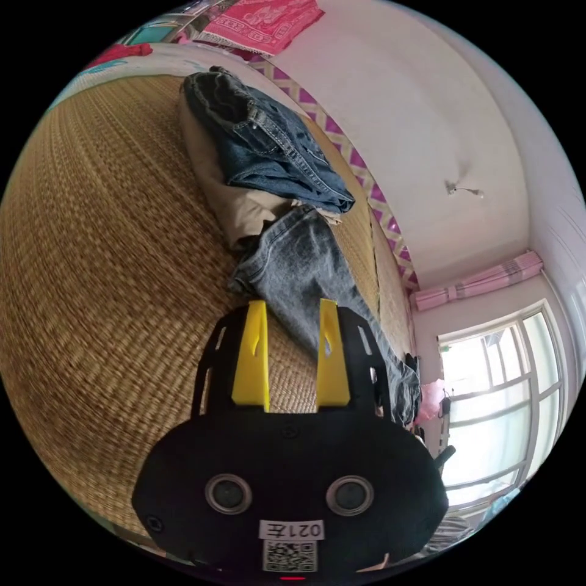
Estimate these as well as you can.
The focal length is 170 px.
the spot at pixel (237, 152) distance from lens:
234 millimetres
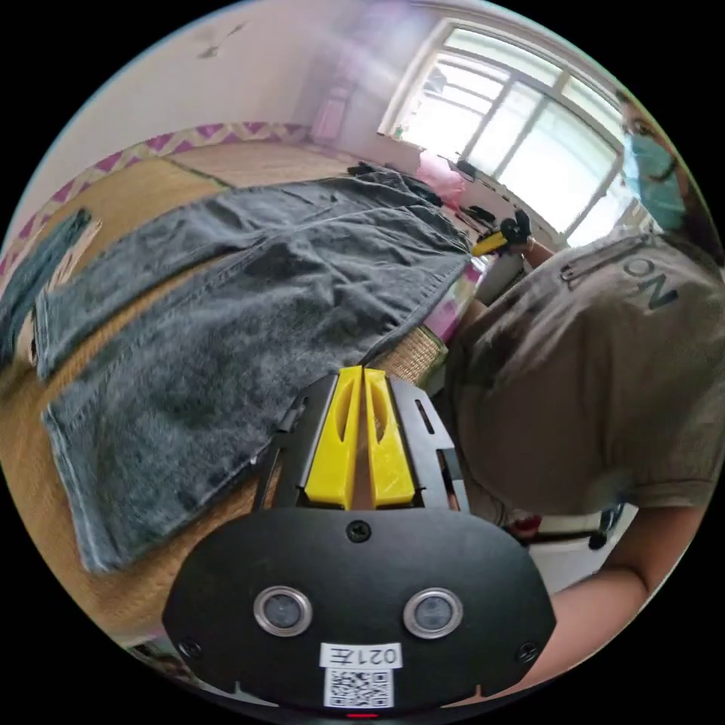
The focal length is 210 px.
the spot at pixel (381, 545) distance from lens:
89 millimetres
